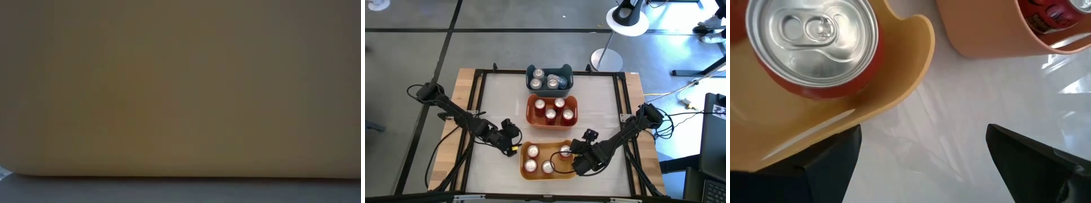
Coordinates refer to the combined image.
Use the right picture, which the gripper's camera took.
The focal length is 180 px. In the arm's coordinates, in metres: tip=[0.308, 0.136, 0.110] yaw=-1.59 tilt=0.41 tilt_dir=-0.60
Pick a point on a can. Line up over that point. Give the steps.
Can: pixel (814, 45)
Going straight down, the gripper lands at: (897, 115)
Gap right in the image ≈ -0.062 m
Gap up in the image ≈ 0.047 m
Image right, in the arm's axes = (cos(yaw), sin(yaw)) = (cos(-1.59), sin(-1.59)) = (-0.019, -1.000)
Image up, in the arm's axes = (-sin(yaw), cos(yaw)) = (1.000, -0.019)
Move = gap right × image right + gap up × image up = -0.062 × (-0.019, -1.000) + 0.047 × (1.000, -0.019) = (0.048, 0.061) m
Goal = tip + move = (0.308, 0.136) + (0.048, 0.061) = (0.356, 0.197) m
Distance to move = √(0.048² + 0.061²) = 0.078 m
Already lined up (within 0.02 m)? 0.078 ≥ 0.02, so no
